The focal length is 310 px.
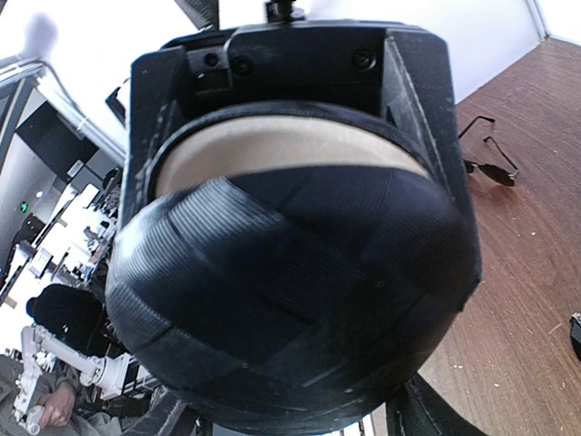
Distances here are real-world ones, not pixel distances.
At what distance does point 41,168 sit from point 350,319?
5.365 meters

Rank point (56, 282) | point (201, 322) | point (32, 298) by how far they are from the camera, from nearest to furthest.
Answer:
point (201, 322) → point (32, 298) → point (56, 282)

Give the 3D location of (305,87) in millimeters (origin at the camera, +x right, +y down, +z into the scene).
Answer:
(3, -41, 94)

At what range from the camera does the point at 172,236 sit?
0.142 ft

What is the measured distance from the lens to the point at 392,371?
0.056 metres

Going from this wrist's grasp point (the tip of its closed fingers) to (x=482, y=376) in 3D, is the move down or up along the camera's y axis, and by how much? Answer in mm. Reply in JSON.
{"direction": "down", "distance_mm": 122}

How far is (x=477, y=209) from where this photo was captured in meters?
0.405

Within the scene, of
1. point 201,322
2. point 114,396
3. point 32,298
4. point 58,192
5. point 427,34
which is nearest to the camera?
point 201,322

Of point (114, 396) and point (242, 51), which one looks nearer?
point (242, 51)

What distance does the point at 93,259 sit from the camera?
3152 mm

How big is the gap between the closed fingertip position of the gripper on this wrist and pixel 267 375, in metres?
0.049

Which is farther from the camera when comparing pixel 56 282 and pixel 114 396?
pixel 56 282

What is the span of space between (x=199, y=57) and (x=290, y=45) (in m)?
0.032

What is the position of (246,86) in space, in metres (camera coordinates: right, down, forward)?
(-0.016, -0.042, 0.093)

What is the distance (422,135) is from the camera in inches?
2.59

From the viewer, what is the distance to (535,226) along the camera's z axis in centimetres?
31.8

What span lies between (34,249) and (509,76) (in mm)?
4014

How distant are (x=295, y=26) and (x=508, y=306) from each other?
1.200ft

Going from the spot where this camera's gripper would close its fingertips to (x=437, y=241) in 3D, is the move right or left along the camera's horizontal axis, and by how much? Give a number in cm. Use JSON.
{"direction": "right", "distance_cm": 2.1}

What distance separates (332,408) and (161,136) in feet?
0.248

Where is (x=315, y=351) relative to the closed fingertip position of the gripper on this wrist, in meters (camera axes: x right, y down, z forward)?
(0.002, -0.032, -0.043)

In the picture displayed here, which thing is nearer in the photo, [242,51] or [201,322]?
[201,322]

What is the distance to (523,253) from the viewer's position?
1.027 ft

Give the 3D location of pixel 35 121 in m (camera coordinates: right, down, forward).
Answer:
(-0.676, -0.247, 0.579)

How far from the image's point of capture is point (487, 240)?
363 millimetres

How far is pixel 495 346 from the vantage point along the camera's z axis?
10.84 inches

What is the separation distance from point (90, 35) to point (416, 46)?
706mm
